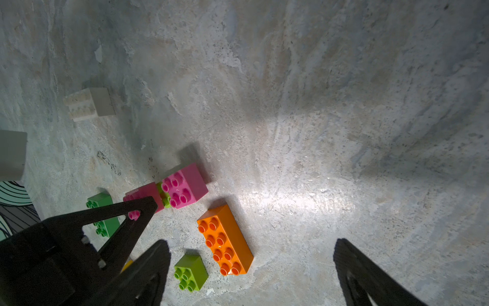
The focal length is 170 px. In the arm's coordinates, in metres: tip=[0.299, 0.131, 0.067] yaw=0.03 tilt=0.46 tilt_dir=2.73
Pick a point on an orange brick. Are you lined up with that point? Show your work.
Orange brick: pixel (226, 243)
Going straight down, the gripper lands at: (280, 191)
Error right in the image ≈ -0.048 m
Error up in the image ≈ -0.057 m
Image right, in the arm's axes = (cos(yaw), sin(yaw)) = (cos(0.03), sin(0.03)) = (1.000, 0.030)
Image up, in the arm's axes = (-sin(yaw), cos(yaw)) = (-0.030, 1.000)
Move = error right × image right + error up × image up = -0.048 × (1.000, 0.030) + (-0.057) × (-0.030, 1.000) = (-0.046, -0.058) m
Target = tip + move = (0.299, 0.131) + (-0.046, -0.058) = (0.253, 0.073) m
Length of the move = √((-0.046)² + (-0.058)²) = 0.074 m
Lined up (within 0.02 m)? 0.074 ≥ 0.02, so no
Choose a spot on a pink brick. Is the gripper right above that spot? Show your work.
Pink brick: pixel (184, 185)
Going straight down, the gripper lands at: (280, 191)
Error right in the image ≈ -0.085 m
Error up in the image ≈ 0.002 m
Image right, in the arm's axes = (cos(yaw), sin(yaw)) = (cos(0.03), sin(0.03)) = (1.000, 0.030)
Image up, in the arm's axes = (-sin(yaw), cos(yaw)) = (-0.030, 1.000)
Move = error right × image right + error up × image up = -0.085 × (1.000, 0.030) + 0.002 × (-0.030, 1.000) = (-0.085, -0.001) m
Target = tip + move = (0.299, 0.131) + (-0.085, -0.001) = (0.214, 0.130) m
Length of the move = √((-0.085)² + (-0.001)²) = 0.085 m
Lined up (within 0.02 m)? 0.085 ≥ 0.02, so no
